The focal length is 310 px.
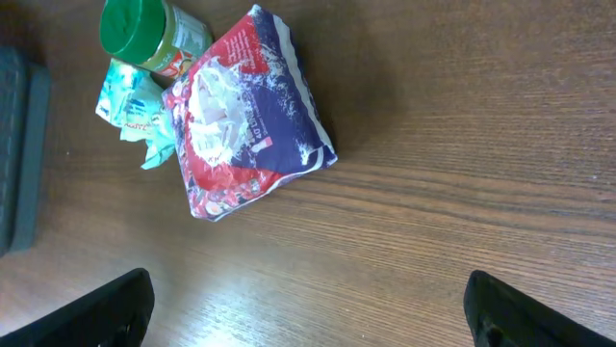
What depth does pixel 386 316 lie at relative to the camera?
224mm

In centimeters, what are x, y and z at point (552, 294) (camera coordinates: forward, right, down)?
(17.8, 14.2, 7.0)

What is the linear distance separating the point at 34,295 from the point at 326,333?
54.1cm

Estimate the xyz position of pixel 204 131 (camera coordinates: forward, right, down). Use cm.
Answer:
(24.0, -7.8, -3.1)

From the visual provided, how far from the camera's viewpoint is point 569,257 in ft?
0.575

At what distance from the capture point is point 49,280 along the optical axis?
490 millimetres

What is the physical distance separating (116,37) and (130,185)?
0.190 meters

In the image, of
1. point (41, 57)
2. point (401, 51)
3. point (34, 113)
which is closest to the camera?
point (401, 51)

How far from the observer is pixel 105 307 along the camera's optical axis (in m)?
0.074

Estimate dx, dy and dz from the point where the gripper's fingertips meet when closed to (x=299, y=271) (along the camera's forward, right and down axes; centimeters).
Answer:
(16.8, -0.4, 4.8)

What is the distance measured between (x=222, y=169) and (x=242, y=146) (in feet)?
0.080

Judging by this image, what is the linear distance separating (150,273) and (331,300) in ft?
0.768

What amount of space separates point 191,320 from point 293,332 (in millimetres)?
127

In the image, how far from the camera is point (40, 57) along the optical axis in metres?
0.567

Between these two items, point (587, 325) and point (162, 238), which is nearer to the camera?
point (587, 325)

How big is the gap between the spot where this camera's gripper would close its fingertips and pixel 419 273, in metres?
0.148

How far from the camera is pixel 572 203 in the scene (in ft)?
0.578

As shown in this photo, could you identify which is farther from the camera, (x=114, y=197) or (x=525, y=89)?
(x=114, y=197)

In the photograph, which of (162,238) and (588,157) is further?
(162,238)

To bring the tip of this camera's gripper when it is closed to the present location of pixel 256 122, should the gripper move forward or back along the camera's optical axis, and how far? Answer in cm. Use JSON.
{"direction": "forward", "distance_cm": 12.8}

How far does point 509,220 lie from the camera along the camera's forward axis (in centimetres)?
19.1

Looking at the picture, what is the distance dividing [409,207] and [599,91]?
12.5cm

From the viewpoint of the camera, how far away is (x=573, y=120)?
0.179 metres

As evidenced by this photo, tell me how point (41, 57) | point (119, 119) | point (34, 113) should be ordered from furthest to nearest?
point (41, 57) > point (34, 113) > point (119, 119)

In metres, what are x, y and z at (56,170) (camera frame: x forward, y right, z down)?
(0.506, -0.407, -0.004)

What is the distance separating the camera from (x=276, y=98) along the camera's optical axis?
220 millimetres

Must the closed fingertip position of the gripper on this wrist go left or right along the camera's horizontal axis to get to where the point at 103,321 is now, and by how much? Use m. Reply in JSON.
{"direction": "left", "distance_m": 0.048}
